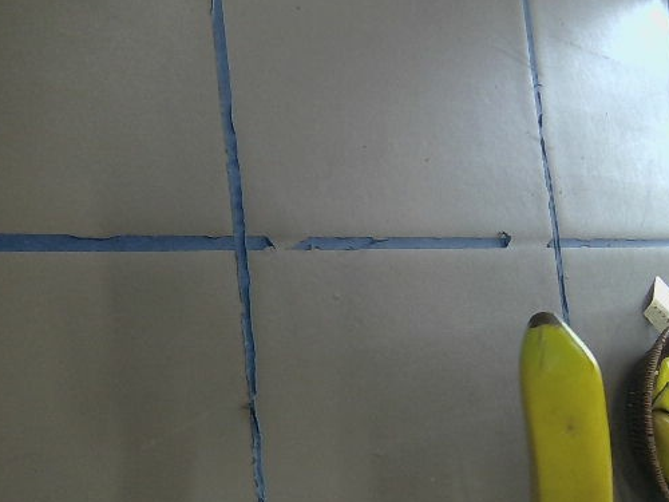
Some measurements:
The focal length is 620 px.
How far are the spot at 323,304 and the spot at 428,234 from each other (cm)? Answer in a sentence.
Answer: The real-world distance between the spot at 323,304 and the spot at 428,234 is approximately 13.7 centimeters.
Pick the farther one: the spot at 479,356 or the spot at 43,182. Answer in a sentence.
Answer: Seen from the camera, of the spot at 479,356 and the spot at 43,182 the further one is the spot at 479,356.
Going by depth from the camera, is the spot at 601,280 the nearer one relative to the spot at 446,170?
Answer: Nope.
Is the spot at 323,304 located more distant from the camera compared to the spot at 428,234?
Answer: Nope.
What distance separates the spot at 67,489 from the camera (cm)? Answer in a sentence.
Answer: Relative to the camera, the spot at 67,489 sits at a depth of 33.1 centimeters.
